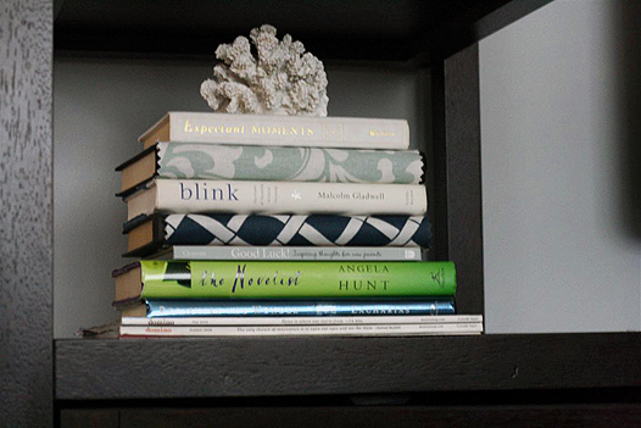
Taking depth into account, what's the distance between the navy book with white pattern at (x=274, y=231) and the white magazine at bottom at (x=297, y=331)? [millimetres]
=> Straight line: 86 millimetres.
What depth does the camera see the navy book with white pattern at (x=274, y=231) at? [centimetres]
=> Maybe 124.2 centimetres.
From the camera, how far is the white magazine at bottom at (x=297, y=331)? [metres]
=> The camera is 1.203 metres from the white magazine at bottom at (x=297, y=331).
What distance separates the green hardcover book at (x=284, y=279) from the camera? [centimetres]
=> The camera is 122.1 centimetres from the green hardcover book at (x=284, y=279).
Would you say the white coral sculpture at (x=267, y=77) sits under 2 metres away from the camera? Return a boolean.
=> True
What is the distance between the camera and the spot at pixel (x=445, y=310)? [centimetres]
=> Around 126.5 centimetres.
